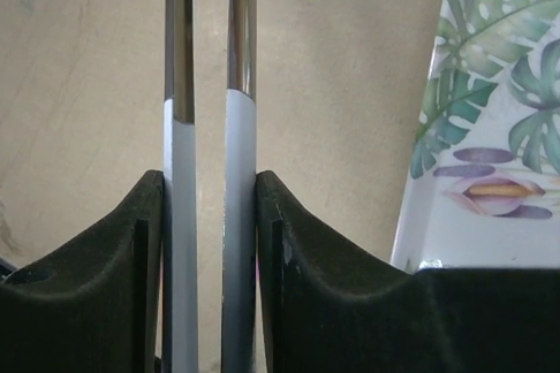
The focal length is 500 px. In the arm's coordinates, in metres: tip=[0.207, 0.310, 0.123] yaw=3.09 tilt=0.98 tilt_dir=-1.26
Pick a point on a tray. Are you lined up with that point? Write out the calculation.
Tray: pixel (551, 179)
Spot straight below the gripper: (318, 159)
Error right in the image ≈ 0.097 m
Error up in the image ≈ -0.005 m
Image right, in the arm's axes = (cos(yaw), sin(yaw)) = (cos(3.09), sin(3.09)) = (-0.999, 0.052)
Image up, in the arm's axes = (-sin(yaw), cos(yaw)) = (-0.052, -0.999)
Move = error right * image right + error up * image up = 0.097 * (-0.999, 0.052) + (-0.005) * (-0.052, -0.999) = (-0.097, 0.010) m
New position = tip + move = (0.207, 0.310) + (-0.097, 0.010) = (0.110, 0.320) m
Distance to move = sqrt((-0.097)^2 + 0.010^2) = 0.098 m
Lined up (within 0.02 m)? 0.098 >= 0.02, so no
